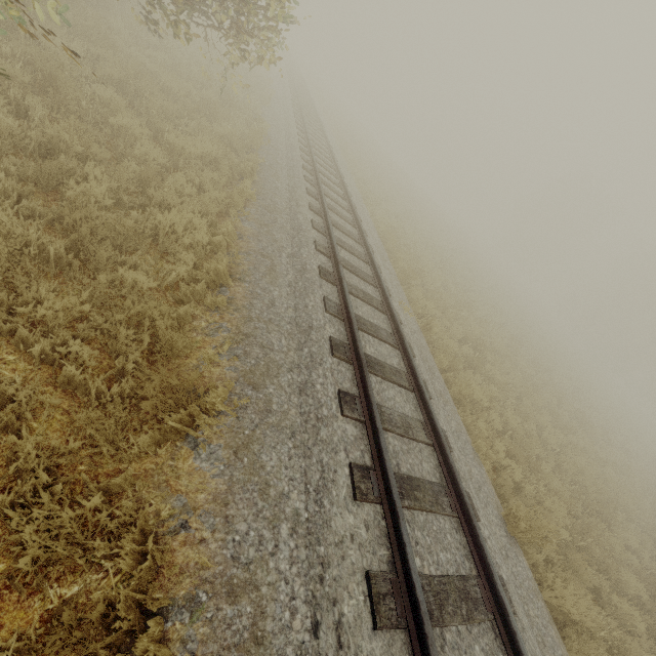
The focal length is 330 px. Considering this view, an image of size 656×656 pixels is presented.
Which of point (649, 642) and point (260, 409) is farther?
point (649, 642)

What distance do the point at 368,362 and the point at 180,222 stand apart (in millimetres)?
3847

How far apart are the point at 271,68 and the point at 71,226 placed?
26572 millimetres

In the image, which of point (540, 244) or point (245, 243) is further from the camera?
point (540, 244)

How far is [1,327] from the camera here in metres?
3.06

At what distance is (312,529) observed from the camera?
3295 millimetres

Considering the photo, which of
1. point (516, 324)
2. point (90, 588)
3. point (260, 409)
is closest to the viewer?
point (90, 588)

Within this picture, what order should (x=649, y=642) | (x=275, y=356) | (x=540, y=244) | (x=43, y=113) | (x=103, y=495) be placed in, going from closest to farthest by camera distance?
1. (x=103, y=495)
2. (x=275, y=356)
3. (x=43, y=113)
4. (x=649, y=642)
5. (x=540, y=244)

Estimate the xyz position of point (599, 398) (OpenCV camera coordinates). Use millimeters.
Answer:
(20754, 5375, 25109)

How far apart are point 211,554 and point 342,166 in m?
18.4

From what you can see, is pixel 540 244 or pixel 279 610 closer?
pixel 279 610

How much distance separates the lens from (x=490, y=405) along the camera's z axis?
903 cm

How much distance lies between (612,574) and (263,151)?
14407 millimetres

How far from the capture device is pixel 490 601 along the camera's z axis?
13.0ft

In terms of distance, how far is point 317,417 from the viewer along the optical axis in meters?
4.25

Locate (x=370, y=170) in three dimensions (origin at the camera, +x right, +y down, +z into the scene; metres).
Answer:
(3.16, -11.69, 24.38)

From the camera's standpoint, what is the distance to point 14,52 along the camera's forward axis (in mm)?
5547

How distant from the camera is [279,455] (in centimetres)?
363

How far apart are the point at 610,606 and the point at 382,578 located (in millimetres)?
7001

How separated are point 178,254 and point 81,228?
1.24 meters

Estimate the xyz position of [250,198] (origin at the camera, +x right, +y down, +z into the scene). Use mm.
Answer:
(-1823, -3054, 7727)

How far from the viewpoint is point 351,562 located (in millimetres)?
3205
